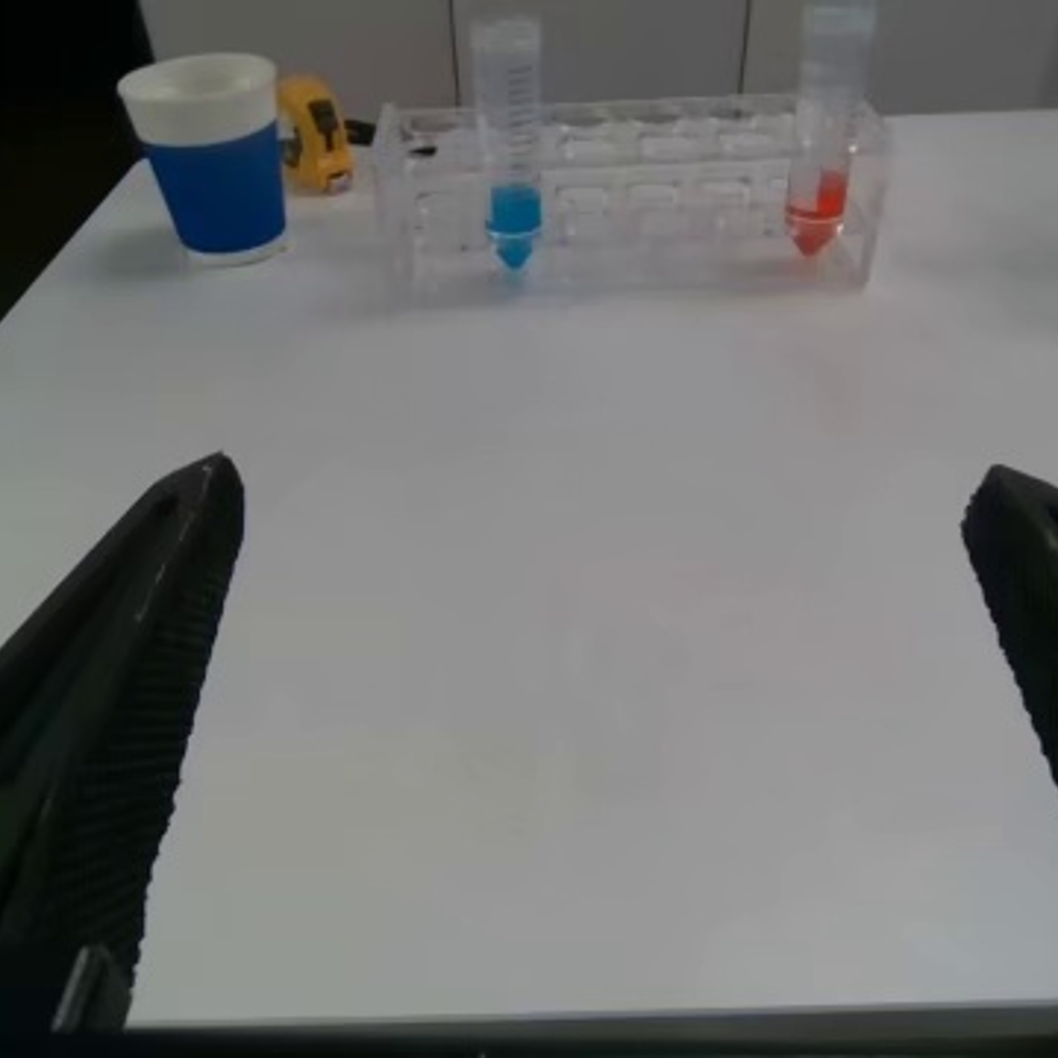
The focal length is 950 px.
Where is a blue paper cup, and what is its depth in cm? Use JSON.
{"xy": [201, 98], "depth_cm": 45.0}
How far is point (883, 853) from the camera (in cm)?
24.2
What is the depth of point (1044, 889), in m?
0.232
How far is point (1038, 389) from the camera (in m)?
0.394
